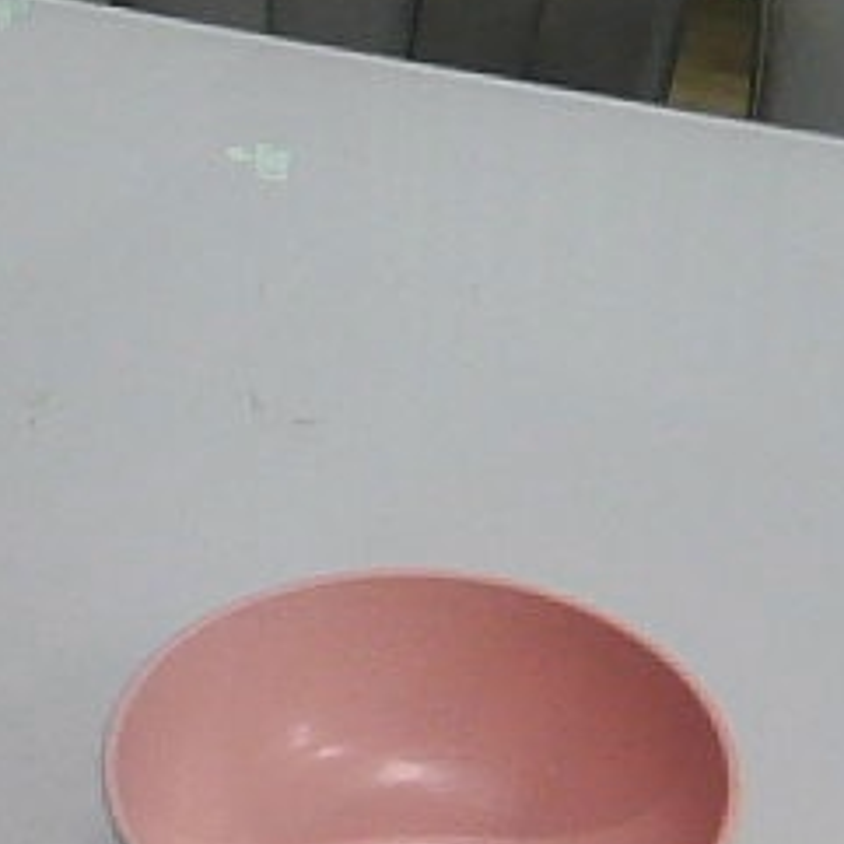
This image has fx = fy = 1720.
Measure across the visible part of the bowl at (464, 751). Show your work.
Physical span ≈ 13.0 cm
Edges: (106, 786), (733, 794)
Span in the image = √((733 − 106)² + (794 − 786)²) = 627 px
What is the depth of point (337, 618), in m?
0.411
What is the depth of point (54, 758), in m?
0.440
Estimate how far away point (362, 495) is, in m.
0.556
